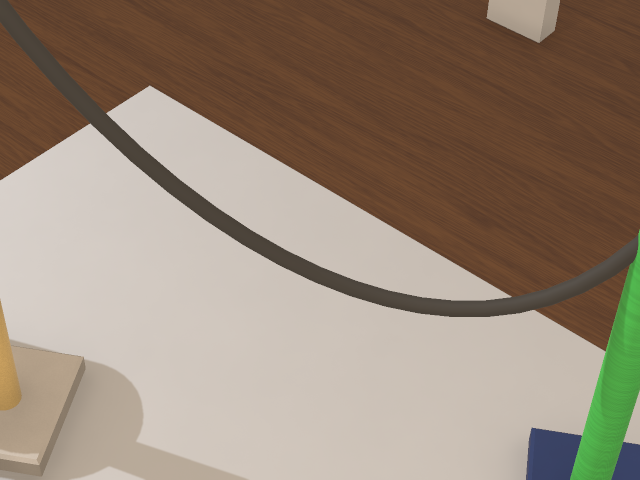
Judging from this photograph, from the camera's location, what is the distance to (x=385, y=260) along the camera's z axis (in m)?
0.837

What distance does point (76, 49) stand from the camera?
2151 mm

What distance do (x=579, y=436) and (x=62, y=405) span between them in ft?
0.971

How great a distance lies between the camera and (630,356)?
0.598 metres

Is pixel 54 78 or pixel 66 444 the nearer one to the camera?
pixel 54 78

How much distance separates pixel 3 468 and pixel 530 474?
0.962 ft

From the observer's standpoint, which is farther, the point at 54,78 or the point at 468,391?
the point at 468,391

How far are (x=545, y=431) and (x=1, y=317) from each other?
309mm

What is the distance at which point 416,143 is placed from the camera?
1996mm

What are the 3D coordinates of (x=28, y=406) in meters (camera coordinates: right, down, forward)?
(-0.167, 0.095, 0.725)

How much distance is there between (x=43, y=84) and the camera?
6.825ft

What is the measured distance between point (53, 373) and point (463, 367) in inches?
9.67

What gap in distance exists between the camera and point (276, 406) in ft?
2.454

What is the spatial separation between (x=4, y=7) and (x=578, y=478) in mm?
380

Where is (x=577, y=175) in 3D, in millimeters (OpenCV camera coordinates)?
(397, -99, 1950)

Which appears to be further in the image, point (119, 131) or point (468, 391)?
point (468, 391)

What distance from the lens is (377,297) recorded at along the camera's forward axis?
611 mm

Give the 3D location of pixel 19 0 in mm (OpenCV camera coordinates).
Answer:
(-534, -426, 2251)

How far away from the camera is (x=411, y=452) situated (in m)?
0.727

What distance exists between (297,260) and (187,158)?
0.318m

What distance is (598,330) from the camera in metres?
1.723

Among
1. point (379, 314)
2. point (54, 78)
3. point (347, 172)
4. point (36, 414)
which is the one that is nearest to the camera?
point (54, 78)

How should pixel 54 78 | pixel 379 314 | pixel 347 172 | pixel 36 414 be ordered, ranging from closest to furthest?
pixel 54 78 → pixel 36 414 → pixel 379 314 → pixel 347 172
